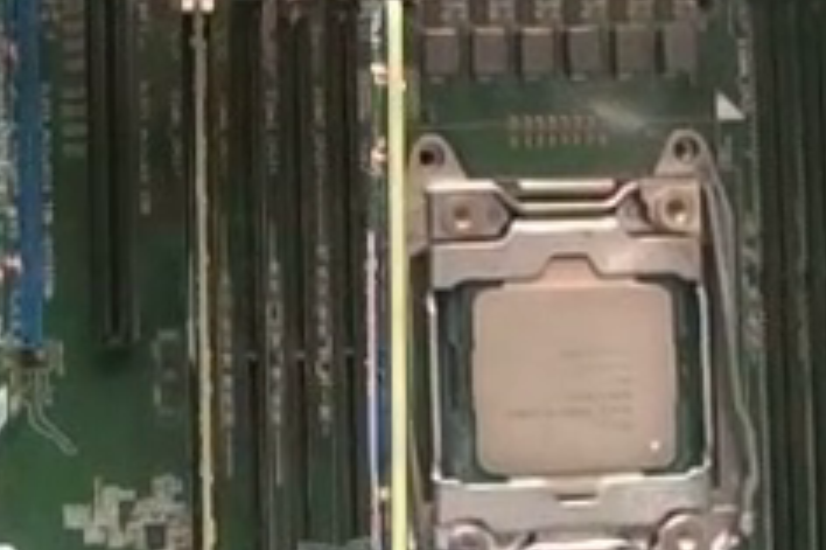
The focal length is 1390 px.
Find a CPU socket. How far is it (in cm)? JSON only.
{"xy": [582, 418], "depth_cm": 29.1}
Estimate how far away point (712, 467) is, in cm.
29.8
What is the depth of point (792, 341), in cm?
30.0
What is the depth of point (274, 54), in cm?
29.3
